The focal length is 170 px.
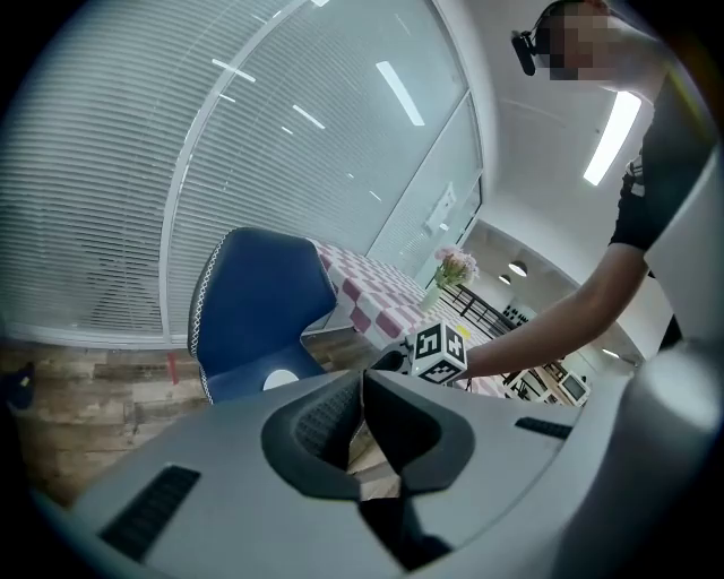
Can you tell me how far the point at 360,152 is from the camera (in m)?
0.727

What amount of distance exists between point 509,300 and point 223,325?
571.5 cm

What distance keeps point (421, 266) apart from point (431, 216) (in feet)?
2.330

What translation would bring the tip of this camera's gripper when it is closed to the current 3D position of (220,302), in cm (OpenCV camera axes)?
(-29.6, -2.3, 16.9)

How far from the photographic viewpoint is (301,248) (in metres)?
0.473

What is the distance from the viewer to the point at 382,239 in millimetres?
1244

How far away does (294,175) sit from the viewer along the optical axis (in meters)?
0.618

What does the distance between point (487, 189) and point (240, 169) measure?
9.882 feet

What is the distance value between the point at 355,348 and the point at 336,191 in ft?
4.251

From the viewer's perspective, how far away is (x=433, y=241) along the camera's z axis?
1897 mm

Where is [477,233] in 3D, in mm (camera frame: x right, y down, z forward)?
(2893, -1374, 3783)

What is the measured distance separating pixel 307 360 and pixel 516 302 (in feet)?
18.143

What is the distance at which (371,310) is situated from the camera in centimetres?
52.8

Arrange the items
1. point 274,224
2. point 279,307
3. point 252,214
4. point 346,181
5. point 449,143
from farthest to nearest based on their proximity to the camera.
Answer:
point 449,143
point 346,181
point 274,224
point 252,214
point 279,307

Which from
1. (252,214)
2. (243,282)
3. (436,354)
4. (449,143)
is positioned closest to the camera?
(436,354)

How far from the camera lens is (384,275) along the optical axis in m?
0.987

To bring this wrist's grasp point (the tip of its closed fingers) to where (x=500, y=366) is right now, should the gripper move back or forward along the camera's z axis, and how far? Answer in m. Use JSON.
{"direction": "forward", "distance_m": 0.127}

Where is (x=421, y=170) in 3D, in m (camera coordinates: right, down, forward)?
(0.411, -0.851, 1.061)

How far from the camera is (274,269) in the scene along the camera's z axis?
398mm

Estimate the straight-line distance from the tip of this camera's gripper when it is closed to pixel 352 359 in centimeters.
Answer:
139.6

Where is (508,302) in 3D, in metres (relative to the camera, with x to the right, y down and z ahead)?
(4.052, 0.436, 3.960)

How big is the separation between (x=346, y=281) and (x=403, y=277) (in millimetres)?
824

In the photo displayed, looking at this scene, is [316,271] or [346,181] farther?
[346,181]

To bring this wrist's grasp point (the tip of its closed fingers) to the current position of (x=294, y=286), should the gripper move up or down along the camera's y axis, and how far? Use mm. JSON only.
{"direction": "up", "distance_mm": 55}

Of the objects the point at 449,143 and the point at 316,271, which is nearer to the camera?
the point at 316,271

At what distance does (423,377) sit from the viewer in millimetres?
245

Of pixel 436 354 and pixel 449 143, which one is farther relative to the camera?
pixel 449 143
